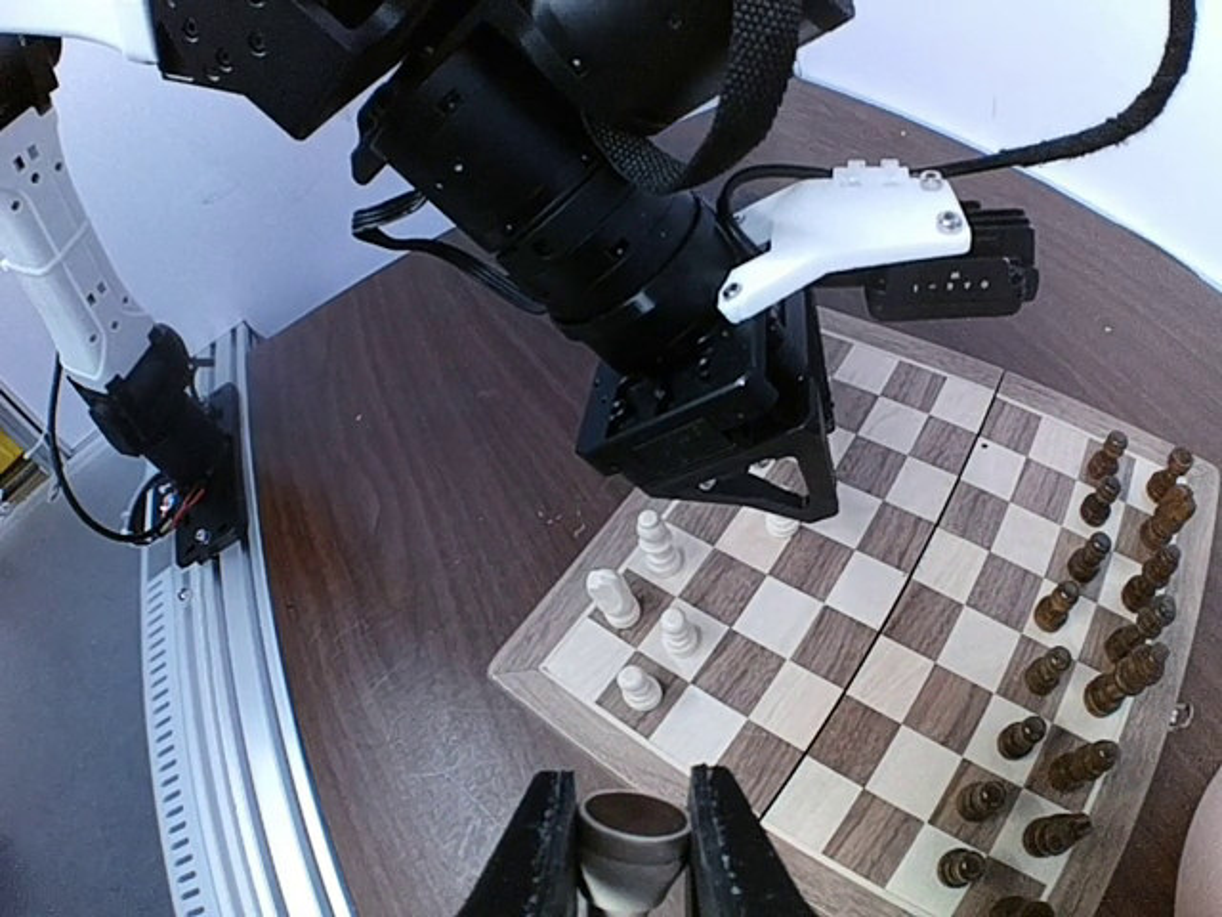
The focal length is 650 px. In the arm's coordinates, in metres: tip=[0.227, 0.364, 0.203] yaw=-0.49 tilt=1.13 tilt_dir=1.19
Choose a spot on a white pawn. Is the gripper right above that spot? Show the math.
White pawn: at (638, 686)
Going straight down, the gripper lands at: (630, 800)
Error right in the image ≈ -0.030 m
Error up in the image ≈ 0.073 m
Image right, in the arm's axes = (cos(yaw), sin(yaw)) = (cos(-0.49), sin(-0.49)) = (0.882, -0.471)
Image up, in the arm's axes = (-sin(yaw), cos(yaw)) = (0.471, 0.882)
Move = error right · image right + error up · image up = -0.030 · (0.882, -0.471) + 0.073 · (0.471, 0.882) = (0.008, 0.079) m
New position = tip + move = (0.227, 0.364) + (0.008, 0.079) = (0.235, 0.443) m
Distance to move = √(0.008² + 0.079²) = 0.079 m
Lined up (within 0.02 m)? 0.079 ≥ 0.02, so no
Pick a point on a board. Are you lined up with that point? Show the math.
Board: at (854, 686)
Going straight down, the gripper lands at: (630, 800)
Error right in the image ≈ 0.057 m
Error up in the image ≈ 0.067 m
Image right, in the arm's axes = (cos(yaw), sin(yaw)) = (cos(-0.49), sin(-0.49)) = (0.882, -0.471)
Image up, in the arm's axes = (-sin(yaw), cos(yaw)) = (0.471, 0.882)
Move = error right · image right + error up · image up = 0.057 · (0.882, -0.471) + 0.067 · (0.471, 0.882) = (0.082, 0.032) m
New position = tip + move = (0.227, 0.364) + (0.082, 0.032) = (0.309, 0.396) m
Distance to move = √(0.082² + 0.032²) = 0.088 m
Lined up (within 0.02 m)? 0.088 ≥ 0.02, so no
